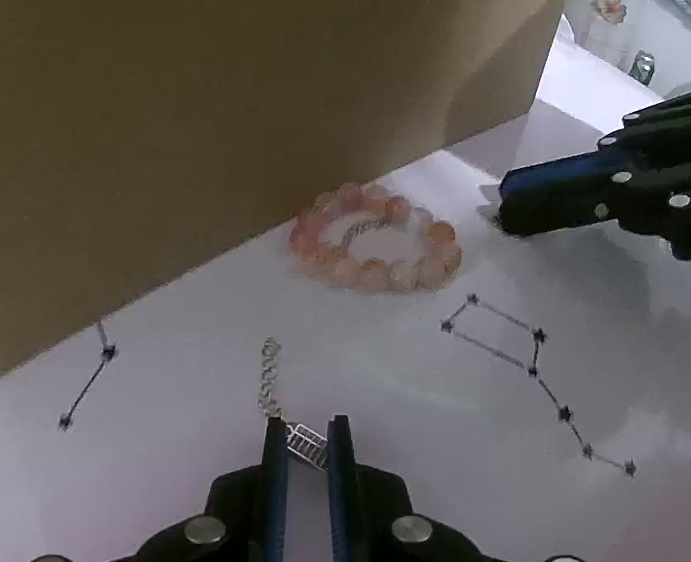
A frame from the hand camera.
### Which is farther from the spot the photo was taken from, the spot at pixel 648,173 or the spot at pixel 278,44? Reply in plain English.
The spot at pixel 648,173 is further.

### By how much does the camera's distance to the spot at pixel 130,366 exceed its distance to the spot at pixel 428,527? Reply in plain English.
6.3 cm behind.

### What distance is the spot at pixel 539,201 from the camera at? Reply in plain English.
The depth is 17.6 cm.

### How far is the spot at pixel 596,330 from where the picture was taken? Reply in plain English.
The camera is 16.7 cm from the spot at pixel 596,330.

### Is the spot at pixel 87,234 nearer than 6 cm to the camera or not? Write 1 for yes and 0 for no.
0

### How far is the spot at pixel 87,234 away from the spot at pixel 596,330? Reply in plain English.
It's about 16.7 cm.

